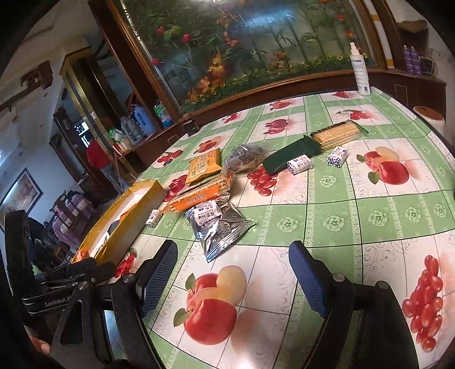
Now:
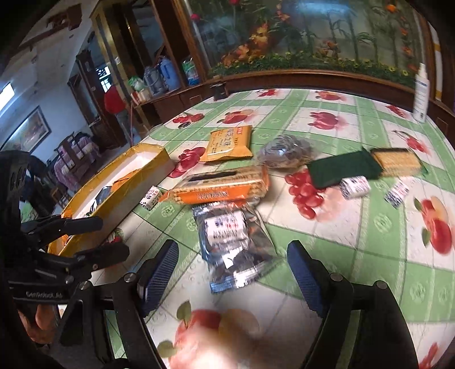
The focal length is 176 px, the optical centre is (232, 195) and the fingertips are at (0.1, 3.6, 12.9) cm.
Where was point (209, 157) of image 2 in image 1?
[191, 179]
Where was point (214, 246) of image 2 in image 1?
[201, 226]
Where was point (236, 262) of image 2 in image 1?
[217, 231]
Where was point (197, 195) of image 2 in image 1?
[186, 202]
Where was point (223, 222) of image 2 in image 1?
[203, 208]
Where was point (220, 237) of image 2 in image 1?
[203, 216]
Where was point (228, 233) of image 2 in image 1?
[207, 213]
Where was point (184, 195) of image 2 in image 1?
[177, 204]
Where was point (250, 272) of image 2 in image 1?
[229, 236]
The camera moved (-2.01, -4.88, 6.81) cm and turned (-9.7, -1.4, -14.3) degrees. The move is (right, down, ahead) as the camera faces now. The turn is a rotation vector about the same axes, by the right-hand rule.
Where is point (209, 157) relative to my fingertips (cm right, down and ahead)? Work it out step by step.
In image 1: (191, 179)
Lens distortion: small
Corrected for the turn = (191, 179) rotated by (9.7, 1.4, 14.3) degrees = (203, 139)
Parallax in y = 139 − 157 = -18 px
Pixels from centre = 139 − 195 = -56 px
Depth = (focal length × move down − pixels from centre × move ahead) ÷ parallax = (176 × (-4.88) − (-56) × 6.81) ÷ (-18) = (-858.88 − (-381.36)) ÷ (-18) = -477.52 ÷ (-18) = 26.5 cm
Right of the camera ≈ -3.5 cm
Down from the camera ≈ -5.9 cm
Offset = (right, down, depth) − fingertips = (-3.5, -5.9, 26.5) − (0.1, 3.6, 12.9) = (-3.6, -9.5, 13.6) cm
Between the fingers? no
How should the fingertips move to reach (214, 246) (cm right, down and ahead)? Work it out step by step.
In image 1: (201, 226)
Lens distortion: small
Corrected for the turn = (201, 226) rotated by (9.7, 1.4, 14.3) degrees = (203, 188)
Parallax in y = 188 − 246 = -58 px
Pixels from centre = 188 − 195 = -7 px
Depth = (focal length × move down − pixels from centre × move ahead) ÷ parallax = (176 × (-4.88) − (-7) × 6.81) ÷ (-58) = (-858.88 − (-47.67)) ÷ (-58) = -811.21 ÷ (-58) = 14.0 cm
Right of the camera ≈ -1.5 cm
Down from the camera ≈ 4.2 cm
Offset = (right, down, depth) − fingertips = (-1.5, 4.2, 14.0) − (0.1, 3.6, 12.9) = (-1.6, 0.6, 1.1) cm
Between the fingers? maybe
